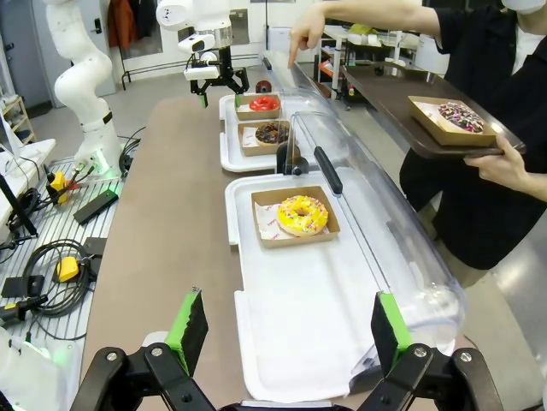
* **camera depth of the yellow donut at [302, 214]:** 57 cm
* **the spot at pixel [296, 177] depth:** 65 cm
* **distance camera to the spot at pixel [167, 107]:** 103 cm
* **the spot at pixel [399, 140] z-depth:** 254 cm
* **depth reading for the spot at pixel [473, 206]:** 55 cm
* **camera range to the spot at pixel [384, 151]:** 240 cm
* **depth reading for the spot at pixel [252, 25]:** 374 cm
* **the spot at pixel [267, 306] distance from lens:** 45 cm
